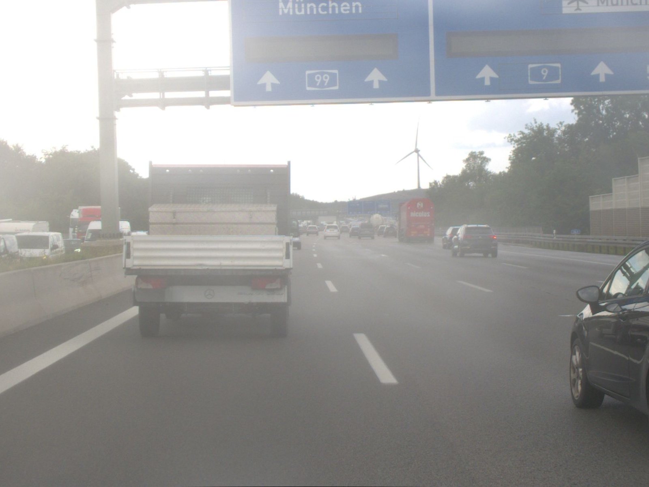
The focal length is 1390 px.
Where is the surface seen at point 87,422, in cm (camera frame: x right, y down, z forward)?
(-184, 137, 1073)

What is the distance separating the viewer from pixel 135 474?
844cm

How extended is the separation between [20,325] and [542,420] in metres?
9.92

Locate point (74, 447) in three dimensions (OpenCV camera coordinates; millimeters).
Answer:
(-1725, 1393, 9561)

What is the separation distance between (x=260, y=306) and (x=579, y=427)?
583cm

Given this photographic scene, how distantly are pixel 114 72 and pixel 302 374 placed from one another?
34.0 meters

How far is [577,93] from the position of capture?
4538 cm

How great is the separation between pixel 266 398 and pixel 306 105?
33781 mm

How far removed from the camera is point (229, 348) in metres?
17.1

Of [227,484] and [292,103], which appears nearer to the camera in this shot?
[227,484]

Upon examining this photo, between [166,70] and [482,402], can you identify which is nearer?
[482,402]

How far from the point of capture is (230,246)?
609 inches

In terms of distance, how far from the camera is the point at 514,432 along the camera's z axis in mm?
10346

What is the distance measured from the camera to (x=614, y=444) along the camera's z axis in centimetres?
1001

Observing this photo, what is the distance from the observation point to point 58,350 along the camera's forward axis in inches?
659

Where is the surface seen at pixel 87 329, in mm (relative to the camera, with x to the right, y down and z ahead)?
(-3462, 1247, 20213)

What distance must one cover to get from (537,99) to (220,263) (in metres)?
31.5

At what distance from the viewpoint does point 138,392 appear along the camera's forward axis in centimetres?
1272

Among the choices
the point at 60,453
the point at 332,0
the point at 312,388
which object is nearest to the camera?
the point at 60,453

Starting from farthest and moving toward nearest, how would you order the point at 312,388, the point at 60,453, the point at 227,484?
the point at 312,388, the point at 60,453, the point at 227,484

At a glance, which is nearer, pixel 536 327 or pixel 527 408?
pixel 527 408

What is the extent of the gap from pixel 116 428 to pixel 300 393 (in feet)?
8.70

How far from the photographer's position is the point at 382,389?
12769 millimetres
